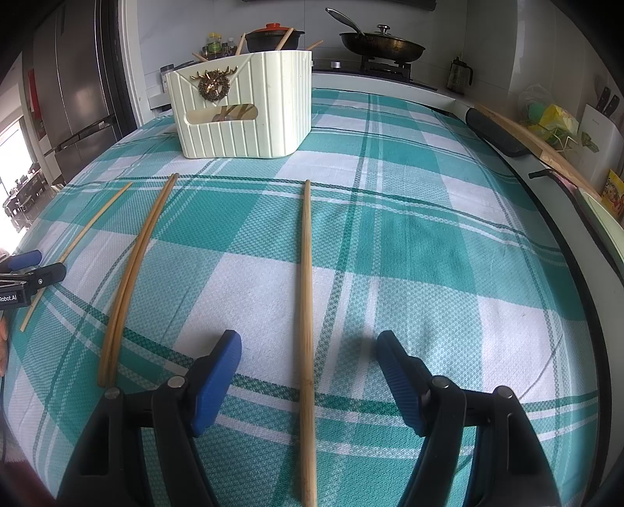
The real-world distance between the spot at 320,292 and the spot at 367,419 is approximately 7.6 centimeters.
The distance between the camera and the spot at 367,419 comes out to 9.5 centimeters.
A straight line from the spot at 271,98 to the spot at 457,375 would be 27.2 centimeters long.
Given the spot at 132,210 and the spot at 244,394, the farther one from the lens is the spot at 132,210.
Between the spot at 286,269 and the spot at 457,375, the one lying at greater depth is the spot at 286,269.
The spot at 320,292 lies at roughly 14.0 centimeters from the camera.
Measured from the camera, the spot at 271,98 is 19.2 centimeters away.
